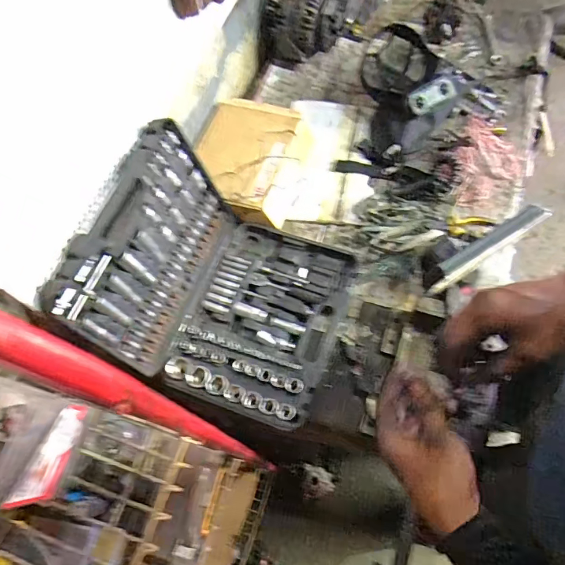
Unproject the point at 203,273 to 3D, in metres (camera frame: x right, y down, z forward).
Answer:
(-0.164, -0.017, 0.907)

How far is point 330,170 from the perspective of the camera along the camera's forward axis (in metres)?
1.033

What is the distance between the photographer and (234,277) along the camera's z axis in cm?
89.6

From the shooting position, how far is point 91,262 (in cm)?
65.0

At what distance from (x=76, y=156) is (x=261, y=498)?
0.936 meters

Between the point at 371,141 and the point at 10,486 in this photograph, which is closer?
the point at 10,486

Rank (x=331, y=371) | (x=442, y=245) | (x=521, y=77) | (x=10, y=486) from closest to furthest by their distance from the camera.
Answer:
(x=10, y=486)
(x=331, y=371)
(x=442, y=245)
(x=521, y=77)

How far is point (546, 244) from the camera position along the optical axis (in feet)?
5.087

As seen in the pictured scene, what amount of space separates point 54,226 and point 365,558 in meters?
1.160

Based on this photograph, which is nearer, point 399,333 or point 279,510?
point 399,333

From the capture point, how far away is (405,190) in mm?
978

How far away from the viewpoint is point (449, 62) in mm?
1174

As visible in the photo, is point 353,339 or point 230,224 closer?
point 353,339

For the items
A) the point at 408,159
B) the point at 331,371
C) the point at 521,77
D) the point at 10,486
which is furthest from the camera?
the point at 521,77

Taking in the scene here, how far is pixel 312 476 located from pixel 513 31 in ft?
4.469

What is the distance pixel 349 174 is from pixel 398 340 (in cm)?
42.3

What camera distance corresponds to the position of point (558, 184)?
69.75 inches

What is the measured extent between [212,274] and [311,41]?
726 mm

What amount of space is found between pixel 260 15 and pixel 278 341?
845mm

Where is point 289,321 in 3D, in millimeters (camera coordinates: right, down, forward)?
(13, 77, 844)

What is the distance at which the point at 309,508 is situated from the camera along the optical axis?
47.30 inches

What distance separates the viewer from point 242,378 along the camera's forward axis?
0.789 m

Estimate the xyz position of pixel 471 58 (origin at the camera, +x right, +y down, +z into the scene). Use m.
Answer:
(0.507, -0.600, 1.187)
